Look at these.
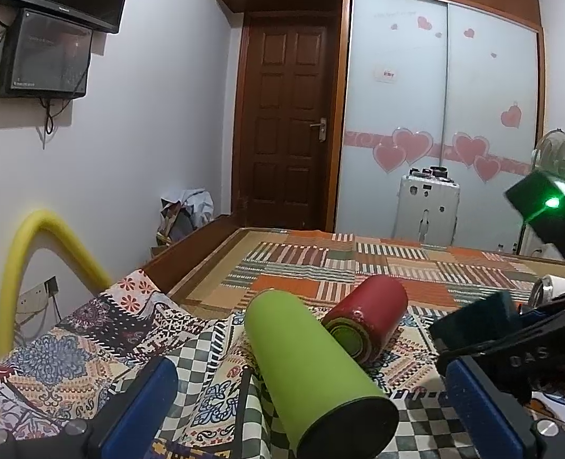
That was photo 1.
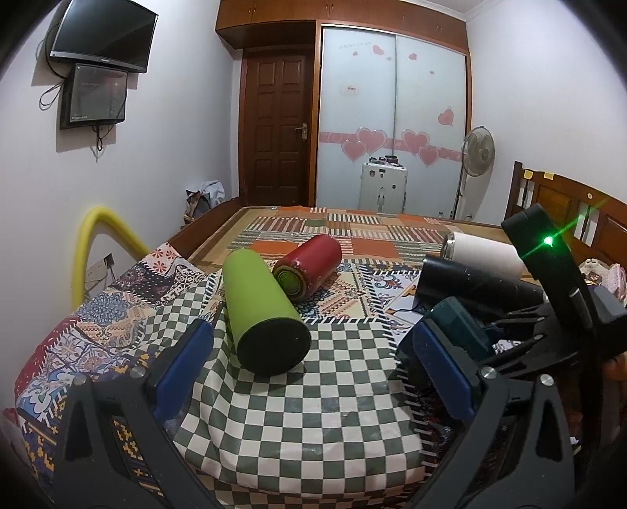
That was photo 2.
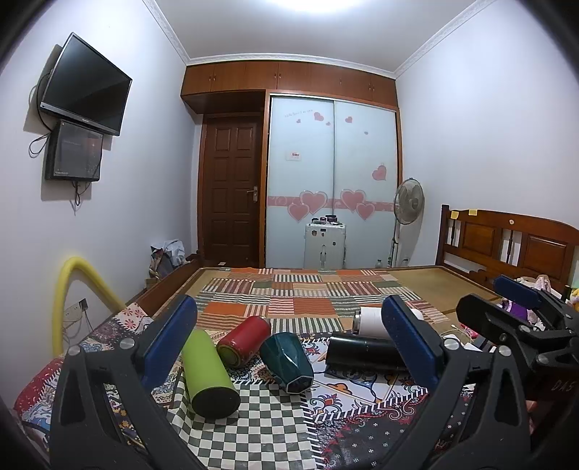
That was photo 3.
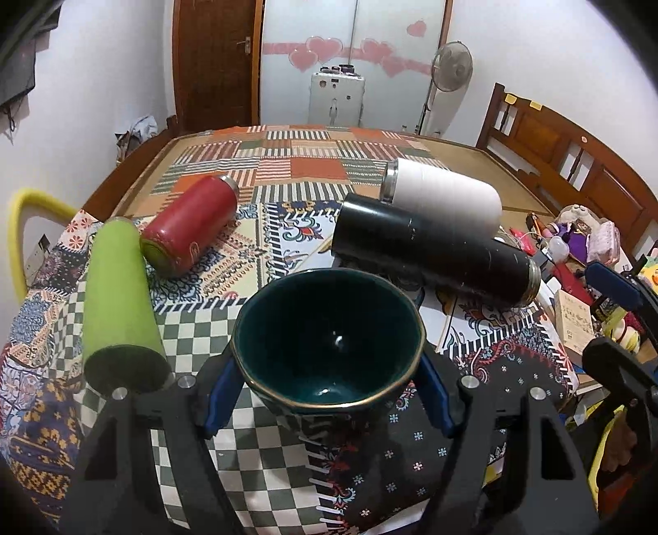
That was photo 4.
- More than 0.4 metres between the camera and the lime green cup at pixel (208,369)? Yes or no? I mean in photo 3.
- No
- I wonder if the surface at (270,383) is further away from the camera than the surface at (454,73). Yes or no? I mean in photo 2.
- No
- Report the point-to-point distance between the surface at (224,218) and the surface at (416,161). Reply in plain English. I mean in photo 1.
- Measured point to point, the surface at (224,218) and the surface at (416,161) are 1.45 metres apart.
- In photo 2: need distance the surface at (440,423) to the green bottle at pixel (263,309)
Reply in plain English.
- A straight line from the surface at (440,423) to the green bottle at pixel (263,309) would be 0.18 metres long.
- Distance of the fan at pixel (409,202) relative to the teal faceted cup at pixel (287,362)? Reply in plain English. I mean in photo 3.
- The Euclidean distance from the teal faceted cup at pixel (287,362) to the fan at pixel (409,202) measures 1.91 metres.
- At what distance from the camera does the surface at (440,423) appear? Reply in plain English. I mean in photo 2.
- The estimated depth of the surface at (440,423) from the camera is 0.14 metres.
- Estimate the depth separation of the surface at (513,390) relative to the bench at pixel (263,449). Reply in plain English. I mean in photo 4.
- From the camera, the surface at (513,390) is more distant than the bench at pixel (263,449) by 0.03 metres.
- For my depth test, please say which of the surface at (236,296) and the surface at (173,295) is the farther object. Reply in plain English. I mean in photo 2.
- Between the surface at (236,296) and the surface at (173,295), the object deeper in the scene is the surface at (173,295).
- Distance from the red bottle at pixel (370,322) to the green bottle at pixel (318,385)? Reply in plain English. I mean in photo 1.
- Straight-line distance, the green bottle at pixel (318,385) to the red bottle at pixel (370,322): 0.11 metres.
